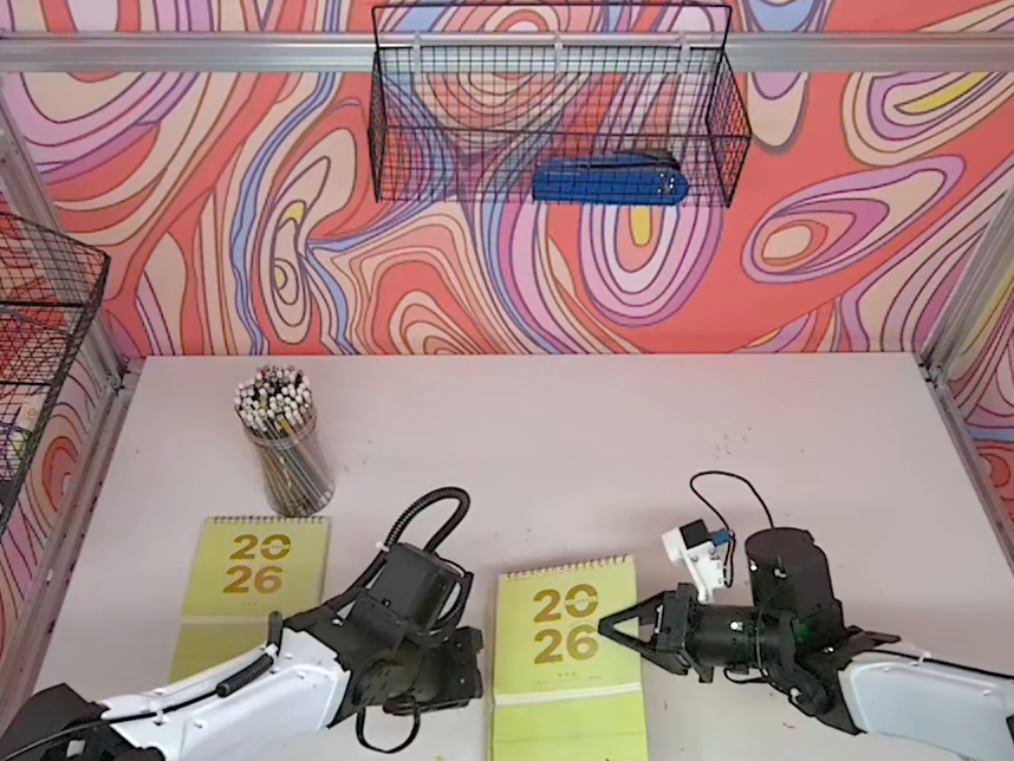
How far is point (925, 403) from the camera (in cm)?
119.6
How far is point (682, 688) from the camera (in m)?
0.918
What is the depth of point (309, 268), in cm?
114.7
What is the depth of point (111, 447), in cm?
114.7
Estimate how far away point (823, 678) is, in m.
0.676
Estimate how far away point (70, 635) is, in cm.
97.2
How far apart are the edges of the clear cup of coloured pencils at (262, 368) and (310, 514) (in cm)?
19.3
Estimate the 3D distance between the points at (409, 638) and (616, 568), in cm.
24.6
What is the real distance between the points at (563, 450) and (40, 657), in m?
0.660
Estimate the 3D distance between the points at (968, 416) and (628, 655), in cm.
70.2
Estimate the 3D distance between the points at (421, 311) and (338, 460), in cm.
24.1
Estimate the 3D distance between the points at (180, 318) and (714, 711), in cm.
86.0
